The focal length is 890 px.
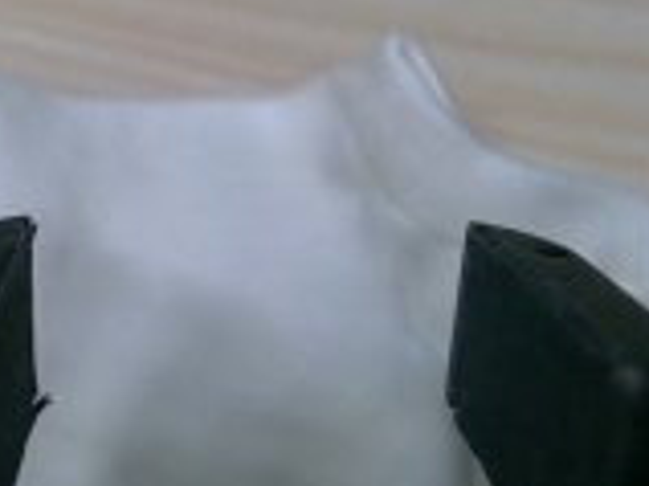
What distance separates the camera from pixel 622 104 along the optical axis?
0.533ft

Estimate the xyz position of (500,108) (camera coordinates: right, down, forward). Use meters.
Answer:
(0.029, -0.023, 0.160)

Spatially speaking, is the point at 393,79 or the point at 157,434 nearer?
the point at 157,434

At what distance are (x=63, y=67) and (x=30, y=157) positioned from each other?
0.068 feet

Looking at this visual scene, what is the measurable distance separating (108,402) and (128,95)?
56 mm

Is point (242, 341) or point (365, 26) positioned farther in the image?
point (365, 26)

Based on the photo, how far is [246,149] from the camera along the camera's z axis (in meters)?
0.149

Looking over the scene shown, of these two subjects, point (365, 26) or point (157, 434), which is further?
point (365, 26)

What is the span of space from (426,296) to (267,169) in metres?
0.033

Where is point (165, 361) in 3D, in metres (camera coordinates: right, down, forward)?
(-0.024, 0.018, 0.130)

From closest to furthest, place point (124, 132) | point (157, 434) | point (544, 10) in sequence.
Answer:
point (157, 434) < point (124, 132) < point (544, 10)

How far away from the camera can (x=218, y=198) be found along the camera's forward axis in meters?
0.145

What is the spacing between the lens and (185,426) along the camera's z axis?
126 mm

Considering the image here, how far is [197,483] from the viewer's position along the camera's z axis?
4.82 inches

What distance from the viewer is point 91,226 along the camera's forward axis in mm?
139

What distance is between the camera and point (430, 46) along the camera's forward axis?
0.165 metres

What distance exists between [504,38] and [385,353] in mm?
66

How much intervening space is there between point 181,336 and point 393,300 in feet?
0.107

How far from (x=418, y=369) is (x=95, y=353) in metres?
0.047

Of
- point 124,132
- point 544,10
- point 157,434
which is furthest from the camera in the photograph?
point 544,10

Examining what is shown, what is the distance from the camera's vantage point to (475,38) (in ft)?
0.547

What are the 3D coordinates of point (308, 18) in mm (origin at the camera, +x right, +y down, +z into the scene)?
(-4, -41, 165)

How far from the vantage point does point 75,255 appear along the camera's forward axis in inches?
5.37
